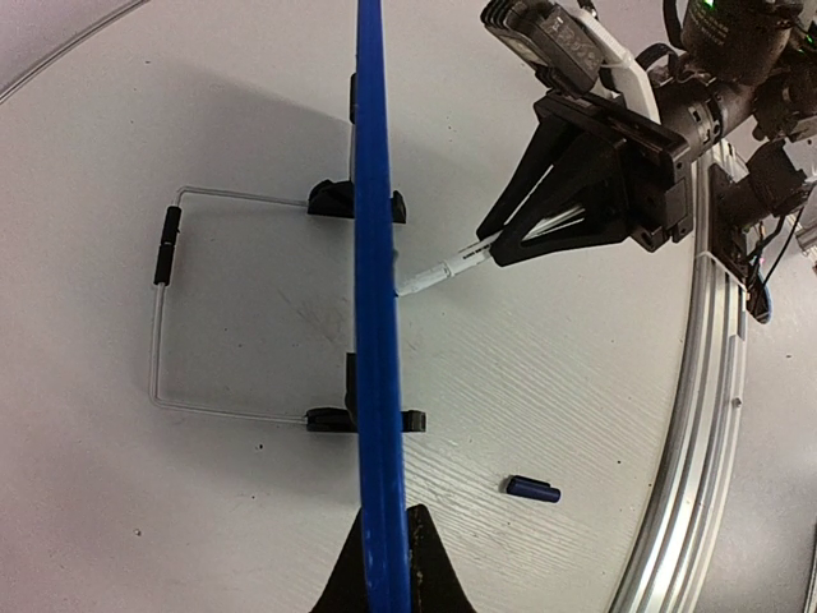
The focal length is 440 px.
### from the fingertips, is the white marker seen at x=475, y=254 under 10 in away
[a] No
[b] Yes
[b] Yes

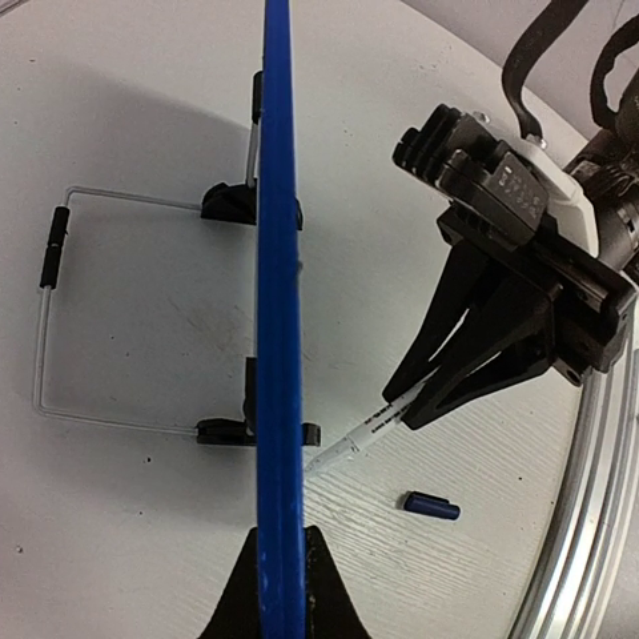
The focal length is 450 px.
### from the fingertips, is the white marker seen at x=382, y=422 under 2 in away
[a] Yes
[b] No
[b] No

